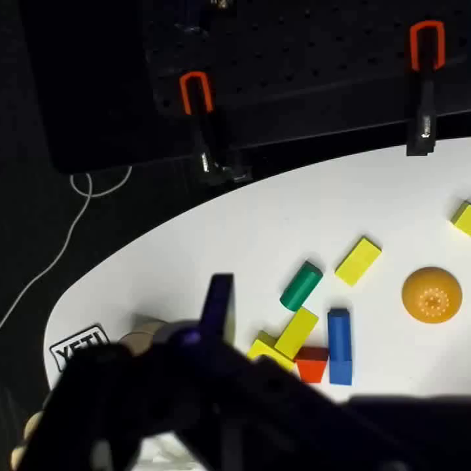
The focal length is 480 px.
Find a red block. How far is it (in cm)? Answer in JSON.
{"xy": [311, 366], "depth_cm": 62.4}
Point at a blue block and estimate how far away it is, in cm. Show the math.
Position in the image: (339, 343)
Endpoints: (339, 309), (341, 385)
Span in pixels = √((341 - 339)² + (385 - 309)²) = 76 px
Real span ≈ 10.1 cm
Depth = focal length × real span / span in pixels = 480 × 10.1 / 76 = 63.8 cm
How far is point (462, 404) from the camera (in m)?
0.10
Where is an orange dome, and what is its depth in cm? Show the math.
Position in the image: (432, 295)
Endpoints: (401, 295), (462, 295)
Span in pixels = 462 - 401 = 61 px
Real span ≈ 7.1 cm
Depth = focal length × real span / span in pixels = 480 × 7.1 / 61 = 55.9 cm
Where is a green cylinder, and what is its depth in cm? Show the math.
Position in the image: (301, 286)
Endpoints: (285, 308), (315, 266)
Span in pixels = √((315 - 285)² + (308 - 266)²) = 52 px
Real span ≈ 6.7 cm
Depth = focal length × real span / span in pixels = 480 × 6.7 / 52 = 61.8 cm
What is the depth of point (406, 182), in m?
0.58
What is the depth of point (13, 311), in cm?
175.2
